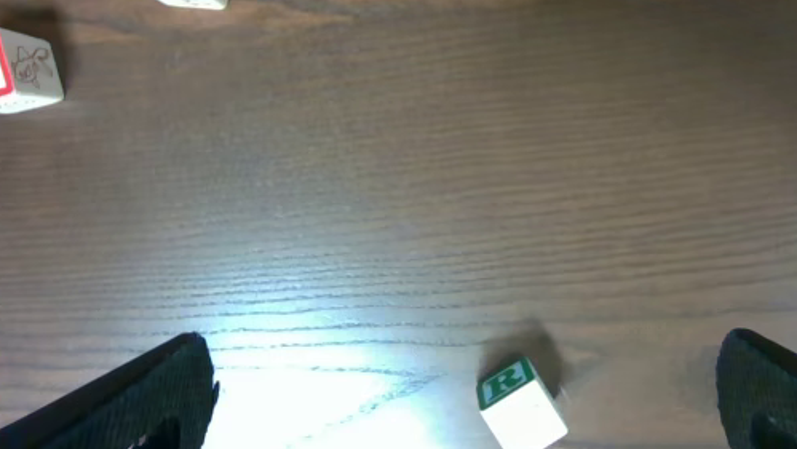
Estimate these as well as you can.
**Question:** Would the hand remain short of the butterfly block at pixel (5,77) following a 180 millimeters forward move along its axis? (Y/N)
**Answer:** N

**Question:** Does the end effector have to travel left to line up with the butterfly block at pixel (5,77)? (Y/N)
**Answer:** Y

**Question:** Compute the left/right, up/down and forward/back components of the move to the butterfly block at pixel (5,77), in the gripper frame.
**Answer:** 194 millimeters to the left; 20 millimeters up; 145 millimeters forward

